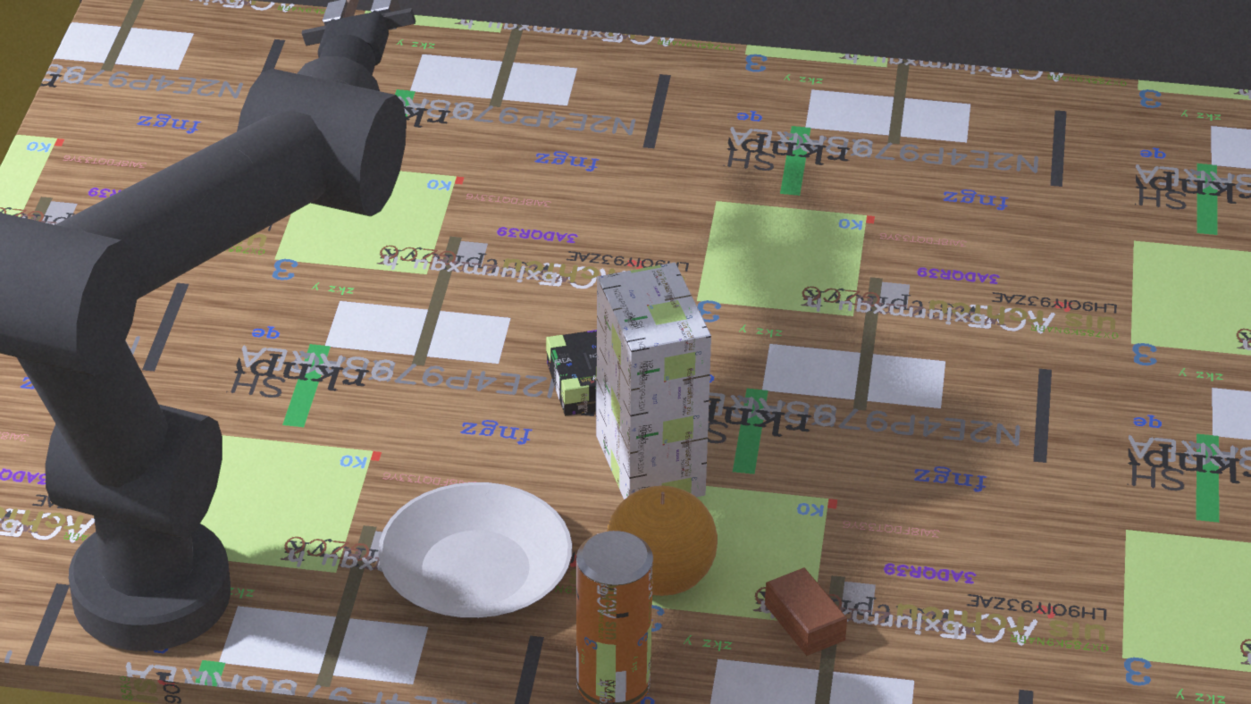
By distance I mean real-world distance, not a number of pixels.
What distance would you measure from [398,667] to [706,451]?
29.5 cm

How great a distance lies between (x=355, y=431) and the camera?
7.940ft

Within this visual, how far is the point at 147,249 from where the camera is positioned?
201.1 cm

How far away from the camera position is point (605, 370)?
2344 mm

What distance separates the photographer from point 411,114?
274.0 cm

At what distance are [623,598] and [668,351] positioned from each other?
0.223m

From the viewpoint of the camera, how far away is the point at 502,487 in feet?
7.671

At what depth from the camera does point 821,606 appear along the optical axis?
2242mm

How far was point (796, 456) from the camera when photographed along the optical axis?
2.404 meters

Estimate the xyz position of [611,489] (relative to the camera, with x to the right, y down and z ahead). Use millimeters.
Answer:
(-11, 106, 2373)

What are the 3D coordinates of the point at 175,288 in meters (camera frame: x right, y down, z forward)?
(-0.374, -0.053, 2.553)

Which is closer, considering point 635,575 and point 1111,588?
point 635,575

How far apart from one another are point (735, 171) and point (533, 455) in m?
0.405

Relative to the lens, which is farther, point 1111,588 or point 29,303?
point 1111,588

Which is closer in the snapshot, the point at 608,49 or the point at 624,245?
the point at 624,245

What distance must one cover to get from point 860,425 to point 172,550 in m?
0.562

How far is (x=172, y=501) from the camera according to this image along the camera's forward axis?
214.4 centimetres
